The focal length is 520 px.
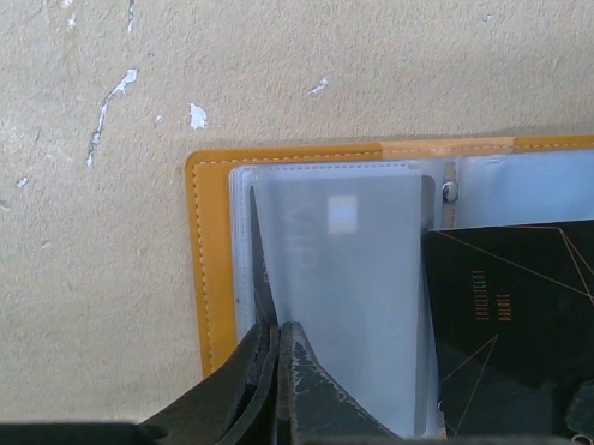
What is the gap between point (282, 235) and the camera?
0.497ft

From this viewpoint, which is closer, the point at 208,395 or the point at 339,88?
the point at 208,395

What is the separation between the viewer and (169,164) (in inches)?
6.00

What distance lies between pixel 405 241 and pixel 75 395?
11.3cm

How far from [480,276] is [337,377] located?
52mm

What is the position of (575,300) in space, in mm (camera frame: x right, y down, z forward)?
(72, 20, 130)

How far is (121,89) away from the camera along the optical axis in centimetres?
14.8

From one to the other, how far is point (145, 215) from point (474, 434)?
0.388 feet

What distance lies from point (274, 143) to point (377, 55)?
40mm

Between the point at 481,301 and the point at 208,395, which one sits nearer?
the point at 208,395

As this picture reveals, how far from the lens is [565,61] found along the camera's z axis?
0.531 ft

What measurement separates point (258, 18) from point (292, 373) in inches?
3.99

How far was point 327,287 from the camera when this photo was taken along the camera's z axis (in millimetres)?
153

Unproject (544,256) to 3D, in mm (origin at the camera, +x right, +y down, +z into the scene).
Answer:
(65, 9, 133)

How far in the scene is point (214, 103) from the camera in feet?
0.497

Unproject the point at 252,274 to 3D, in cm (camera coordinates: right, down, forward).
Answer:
(-1.3, 1.6, 15.5)

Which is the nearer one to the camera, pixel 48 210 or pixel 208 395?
pixel 208 395

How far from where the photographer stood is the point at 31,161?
148 millimetres

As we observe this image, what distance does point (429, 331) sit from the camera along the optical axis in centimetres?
15.7

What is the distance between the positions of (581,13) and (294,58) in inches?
3.58

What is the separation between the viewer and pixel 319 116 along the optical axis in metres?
0.155
